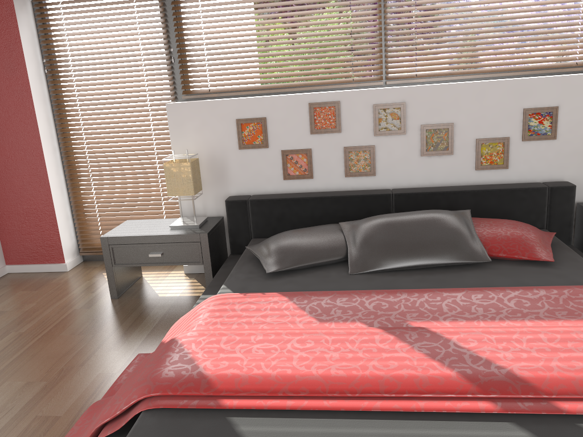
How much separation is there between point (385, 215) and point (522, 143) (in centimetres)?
111

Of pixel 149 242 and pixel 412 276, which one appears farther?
pixel 149 242

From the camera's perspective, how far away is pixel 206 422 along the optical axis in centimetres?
152

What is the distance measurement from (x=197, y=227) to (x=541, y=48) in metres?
2.50

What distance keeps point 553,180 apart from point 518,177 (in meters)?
0.21

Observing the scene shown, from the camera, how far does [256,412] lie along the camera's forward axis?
155cm

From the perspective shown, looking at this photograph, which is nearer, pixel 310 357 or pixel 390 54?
pixel 310 357

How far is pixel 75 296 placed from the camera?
3.38 meters

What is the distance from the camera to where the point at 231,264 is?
3212mm

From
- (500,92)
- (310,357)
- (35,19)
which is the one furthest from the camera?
(35,19)

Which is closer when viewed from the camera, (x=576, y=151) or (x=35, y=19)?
(x=576, y=151)

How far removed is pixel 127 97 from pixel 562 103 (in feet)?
9.49

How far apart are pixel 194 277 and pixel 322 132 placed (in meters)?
1.35

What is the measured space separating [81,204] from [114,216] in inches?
10.8

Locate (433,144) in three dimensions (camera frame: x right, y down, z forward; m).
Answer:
(0.90, -0.47, 3.21)

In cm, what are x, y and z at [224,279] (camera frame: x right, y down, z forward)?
(-39, 36, 297)

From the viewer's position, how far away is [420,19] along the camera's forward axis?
10.8ft

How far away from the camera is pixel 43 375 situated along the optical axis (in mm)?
2433

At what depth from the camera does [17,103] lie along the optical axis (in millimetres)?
3576

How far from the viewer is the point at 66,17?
356 centimetres

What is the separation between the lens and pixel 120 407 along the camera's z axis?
167cm

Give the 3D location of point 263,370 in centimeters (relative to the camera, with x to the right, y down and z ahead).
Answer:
(-9, 50, 167)

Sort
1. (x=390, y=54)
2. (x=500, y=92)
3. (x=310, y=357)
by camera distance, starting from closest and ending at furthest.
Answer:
(x=310, y=357), (x=500, y=92), (x=390, y=54)
